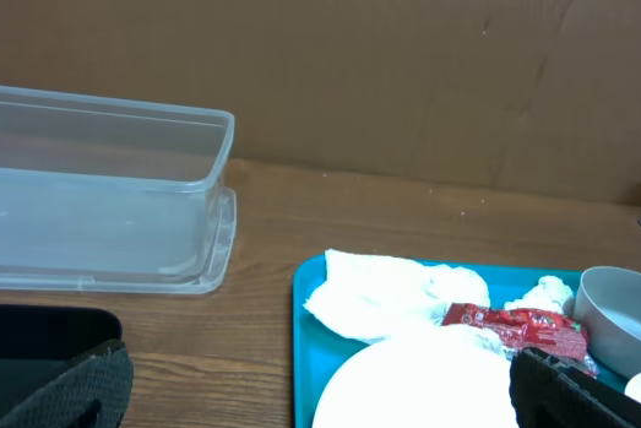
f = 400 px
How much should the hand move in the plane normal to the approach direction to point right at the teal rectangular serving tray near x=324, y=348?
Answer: 0.1 centimetres right, 15.0 centimetres down
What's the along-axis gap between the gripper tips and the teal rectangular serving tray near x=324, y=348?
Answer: 16.2 centimetres
